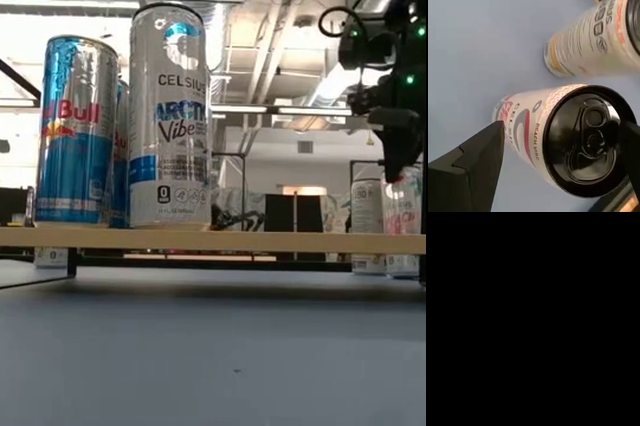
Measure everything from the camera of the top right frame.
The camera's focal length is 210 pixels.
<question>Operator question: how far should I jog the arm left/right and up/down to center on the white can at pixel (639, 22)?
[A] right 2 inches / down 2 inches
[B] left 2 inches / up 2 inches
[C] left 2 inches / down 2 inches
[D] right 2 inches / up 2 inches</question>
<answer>[D] right 2 inches / up 2 inches</answer>
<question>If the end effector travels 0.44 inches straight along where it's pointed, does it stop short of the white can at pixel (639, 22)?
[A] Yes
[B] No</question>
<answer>[A] Yes</answer>
